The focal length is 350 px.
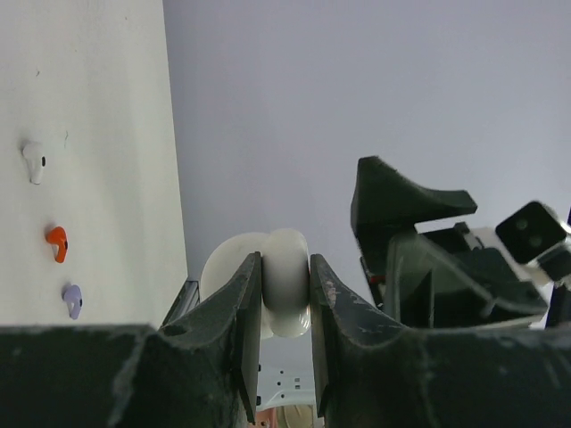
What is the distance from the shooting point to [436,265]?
0.187m

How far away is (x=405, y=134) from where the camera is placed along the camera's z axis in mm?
762

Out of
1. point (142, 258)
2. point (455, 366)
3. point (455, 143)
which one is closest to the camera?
point (455, 366)

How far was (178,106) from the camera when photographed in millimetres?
724

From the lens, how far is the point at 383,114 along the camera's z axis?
749 millimetres

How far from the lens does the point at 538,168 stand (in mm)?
795

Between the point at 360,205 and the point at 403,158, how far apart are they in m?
0.573

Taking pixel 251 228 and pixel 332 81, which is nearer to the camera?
pixel 332 81

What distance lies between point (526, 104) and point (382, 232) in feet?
2.309

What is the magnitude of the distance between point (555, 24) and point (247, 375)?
0.945 m

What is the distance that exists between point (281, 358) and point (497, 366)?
2.813ft

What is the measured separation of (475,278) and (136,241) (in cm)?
41.6

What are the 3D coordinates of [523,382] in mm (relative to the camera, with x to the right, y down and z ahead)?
(21, 15, 31)

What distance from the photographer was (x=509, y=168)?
0.792m

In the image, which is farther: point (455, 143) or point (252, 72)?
point (455, 143)

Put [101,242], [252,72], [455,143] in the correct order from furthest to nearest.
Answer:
[455,143] > [252,72] > [101,242]

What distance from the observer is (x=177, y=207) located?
69.3cm

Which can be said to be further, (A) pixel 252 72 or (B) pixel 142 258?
(A) pixel 252 72

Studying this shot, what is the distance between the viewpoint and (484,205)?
813 millimetres

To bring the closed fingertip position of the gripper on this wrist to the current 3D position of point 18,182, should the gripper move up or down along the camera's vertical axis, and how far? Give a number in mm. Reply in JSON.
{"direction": "up", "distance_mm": 42}

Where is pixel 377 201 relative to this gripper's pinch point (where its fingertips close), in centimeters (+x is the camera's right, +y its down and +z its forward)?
(6.5, -2.7, 10.2)

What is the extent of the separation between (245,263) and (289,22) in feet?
2.276

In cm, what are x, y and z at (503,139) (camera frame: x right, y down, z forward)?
(47.8, -16.6, 77.4)

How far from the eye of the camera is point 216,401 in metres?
0.061

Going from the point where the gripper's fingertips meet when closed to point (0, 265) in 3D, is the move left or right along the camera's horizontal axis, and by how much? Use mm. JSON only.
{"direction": "left", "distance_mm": 198}

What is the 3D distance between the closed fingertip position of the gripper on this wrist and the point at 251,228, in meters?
0.661

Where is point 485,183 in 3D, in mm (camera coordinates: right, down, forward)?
(451, -69, 799)
